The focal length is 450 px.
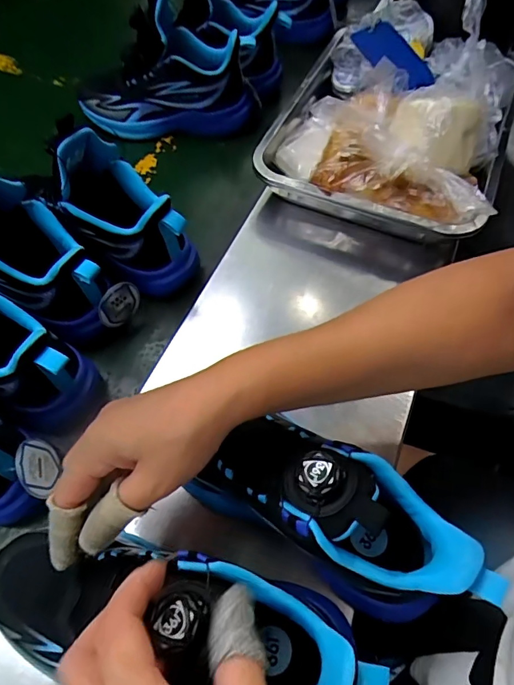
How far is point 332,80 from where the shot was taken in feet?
1.973

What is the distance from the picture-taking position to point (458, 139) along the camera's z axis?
46.6cm

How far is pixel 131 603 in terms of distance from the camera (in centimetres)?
20.3

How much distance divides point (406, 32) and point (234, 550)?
0.648 meters

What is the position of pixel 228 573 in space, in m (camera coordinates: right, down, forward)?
(-0.016, 0.128, 0.248)

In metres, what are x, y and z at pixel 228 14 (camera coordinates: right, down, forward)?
(-0.039, -0.446, 0.612)

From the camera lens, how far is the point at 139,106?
0.596 m

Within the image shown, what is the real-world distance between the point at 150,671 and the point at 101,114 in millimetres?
623

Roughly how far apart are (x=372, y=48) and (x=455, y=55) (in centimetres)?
10.2

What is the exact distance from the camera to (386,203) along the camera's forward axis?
1.547 ft

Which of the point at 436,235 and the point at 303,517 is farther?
the point at 436,235

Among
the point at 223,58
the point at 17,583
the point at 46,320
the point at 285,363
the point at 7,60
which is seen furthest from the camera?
the point at 7,60

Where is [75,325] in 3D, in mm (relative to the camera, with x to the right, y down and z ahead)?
(-175, -17, 431)

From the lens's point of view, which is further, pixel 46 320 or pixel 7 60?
pixel 7 60

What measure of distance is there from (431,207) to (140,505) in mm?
397

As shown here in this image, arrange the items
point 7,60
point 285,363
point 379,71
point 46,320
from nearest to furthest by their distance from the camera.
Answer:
point 285,363 < point 46,320 < point 379,71 < point 7,60

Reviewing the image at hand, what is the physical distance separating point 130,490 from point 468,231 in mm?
408

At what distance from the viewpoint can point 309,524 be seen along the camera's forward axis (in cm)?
26.0

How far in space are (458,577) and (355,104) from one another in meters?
0.480

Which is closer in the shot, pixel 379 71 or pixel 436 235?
pixel 436 235

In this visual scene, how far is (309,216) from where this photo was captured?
54.5 cm

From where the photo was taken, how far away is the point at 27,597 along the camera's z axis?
28.8 cm

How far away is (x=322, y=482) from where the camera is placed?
0.852 ft
